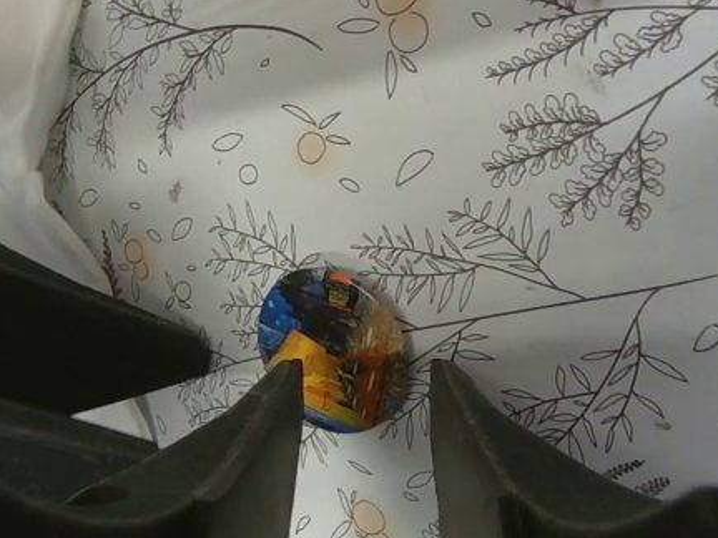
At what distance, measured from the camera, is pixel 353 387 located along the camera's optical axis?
161mm

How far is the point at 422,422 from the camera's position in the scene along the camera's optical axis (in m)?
0.157

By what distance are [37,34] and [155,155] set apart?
0.054m

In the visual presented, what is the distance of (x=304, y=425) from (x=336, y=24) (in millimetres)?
104

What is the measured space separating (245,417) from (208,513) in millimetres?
41

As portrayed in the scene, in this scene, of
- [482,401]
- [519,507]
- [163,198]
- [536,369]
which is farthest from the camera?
[163,198]

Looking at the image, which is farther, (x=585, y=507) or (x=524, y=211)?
(x=524, y=211)

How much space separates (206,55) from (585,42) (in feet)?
0.332

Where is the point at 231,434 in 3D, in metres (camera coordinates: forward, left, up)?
(0.098, 0.019, -0.025)

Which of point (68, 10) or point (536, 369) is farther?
point (68, 10)

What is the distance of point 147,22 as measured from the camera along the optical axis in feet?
0.623

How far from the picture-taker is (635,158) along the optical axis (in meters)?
0.122

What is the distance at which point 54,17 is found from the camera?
19.9 centimetres

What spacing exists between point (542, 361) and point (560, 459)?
5.0 cm

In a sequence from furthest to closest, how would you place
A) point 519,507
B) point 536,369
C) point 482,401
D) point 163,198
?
point 163,198, point 536,369, point 482,401, point 519,507

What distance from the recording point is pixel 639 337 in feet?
0.414

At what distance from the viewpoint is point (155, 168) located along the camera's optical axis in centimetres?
19.7

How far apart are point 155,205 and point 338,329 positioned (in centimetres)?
7.8

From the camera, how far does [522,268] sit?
138mm

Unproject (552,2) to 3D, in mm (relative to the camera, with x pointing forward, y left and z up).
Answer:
(127, -37, 52)

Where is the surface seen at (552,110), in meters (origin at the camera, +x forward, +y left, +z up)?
(0.130, -0.038, 0.031)

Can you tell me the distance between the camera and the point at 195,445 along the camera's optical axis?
94 mm
